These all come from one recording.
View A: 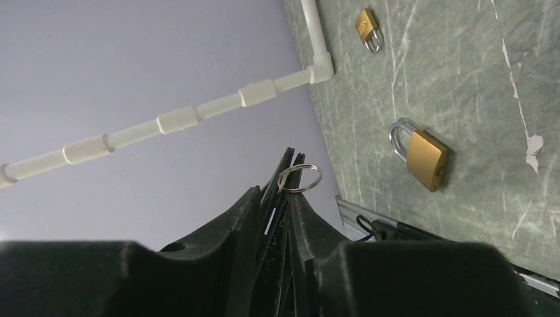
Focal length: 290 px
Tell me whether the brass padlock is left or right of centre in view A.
right
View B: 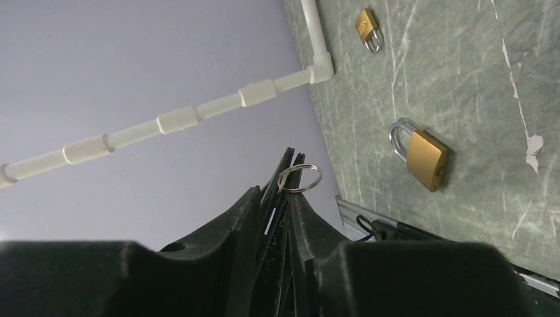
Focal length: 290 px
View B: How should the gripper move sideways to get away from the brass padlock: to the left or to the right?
left
